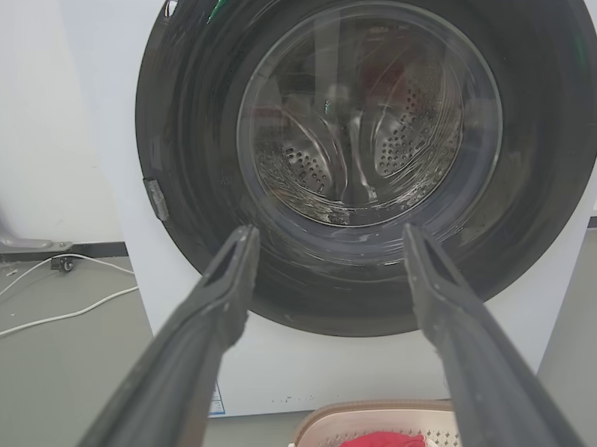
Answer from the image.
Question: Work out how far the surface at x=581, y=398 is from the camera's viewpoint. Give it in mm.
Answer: 619 millimeters

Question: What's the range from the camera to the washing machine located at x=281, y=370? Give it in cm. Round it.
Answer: 59 centimeters

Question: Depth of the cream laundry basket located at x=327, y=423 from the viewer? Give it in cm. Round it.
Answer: 50 centimeters

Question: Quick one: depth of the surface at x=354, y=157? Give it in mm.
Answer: 472 millimeters

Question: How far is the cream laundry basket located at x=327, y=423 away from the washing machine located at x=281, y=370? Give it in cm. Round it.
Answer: 12 centimeters

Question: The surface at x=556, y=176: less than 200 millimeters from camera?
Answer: no

